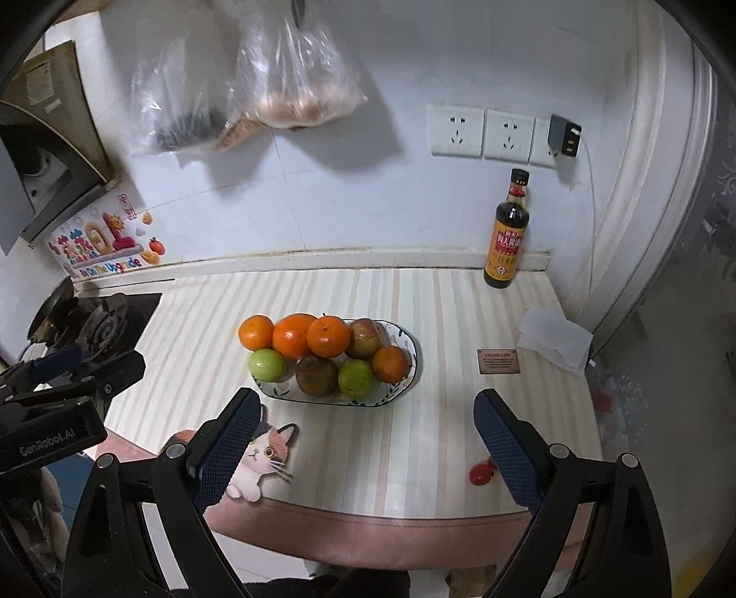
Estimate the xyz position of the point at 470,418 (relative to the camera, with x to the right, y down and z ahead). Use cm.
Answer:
(15.7, 15.9, 38.8)

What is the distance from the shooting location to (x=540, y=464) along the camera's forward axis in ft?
0.206

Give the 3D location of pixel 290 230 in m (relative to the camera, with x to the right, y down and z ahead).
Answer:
(-0.161, -0.176, 0.575)

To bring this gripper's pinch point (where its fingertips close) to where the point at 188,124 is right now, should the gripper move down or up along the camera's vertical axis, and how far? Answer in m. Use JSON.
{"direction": "up", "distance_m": 0.312}

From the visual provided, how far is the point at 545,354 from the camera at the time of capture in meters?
0.425

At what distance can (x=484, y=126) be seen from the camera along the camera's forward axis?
1.173 feet

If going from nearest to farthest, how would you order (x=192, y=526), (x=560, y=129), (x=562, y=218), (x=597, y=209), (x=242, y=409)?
1. (x=192, y=526)
2. (x=242, y=409)
3. (x=560, y=129)
4. (x=597, y=209)
5. (x=562, y=218)

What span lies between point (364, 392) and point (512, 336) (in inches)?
11.40

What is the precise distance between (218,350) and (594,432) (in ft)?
2.338

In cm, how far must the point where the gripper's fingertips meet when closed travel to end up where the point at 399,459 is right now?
29.3

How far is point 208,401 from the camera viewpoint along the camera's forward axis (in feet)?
1.458

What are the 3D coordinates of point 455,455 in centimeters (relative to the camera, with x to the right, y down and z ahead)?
(12.6, 20.3, 35.5)

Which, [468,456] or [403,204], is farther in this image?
[403,204]

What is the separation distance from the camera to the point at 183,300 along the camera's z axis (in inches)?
24.67

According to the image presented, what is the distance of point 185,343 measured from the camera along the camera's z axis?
1.759 feet

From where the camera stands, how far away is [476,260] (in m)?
0.574

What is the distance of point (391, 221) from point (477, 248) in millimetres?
195

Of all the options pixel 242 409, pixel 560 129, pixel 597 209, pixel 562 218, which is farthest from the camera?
pixel 562 218

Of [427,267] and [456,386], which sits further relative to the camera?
[427,267]

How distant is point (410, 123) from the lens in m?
0.377

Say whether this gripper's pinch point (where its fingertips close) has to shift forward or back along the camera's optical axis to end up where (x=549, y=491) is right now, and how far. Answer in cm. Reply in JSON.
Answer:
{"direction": "back", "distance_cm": 7.8}

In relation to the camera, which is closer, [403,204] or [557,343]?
[557,343]

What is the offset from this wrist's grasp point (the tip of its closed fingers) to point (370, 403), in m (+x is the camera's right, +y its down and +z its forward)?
(0.006, 0.094, 0.271)

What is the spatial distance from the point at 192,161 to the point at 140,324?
0.454m

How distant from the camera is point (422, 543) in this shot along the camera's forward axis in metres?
0.279

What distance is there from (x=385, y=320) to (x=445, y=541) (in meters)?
0.388

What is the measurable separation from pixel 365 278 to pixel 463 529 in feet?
1.641
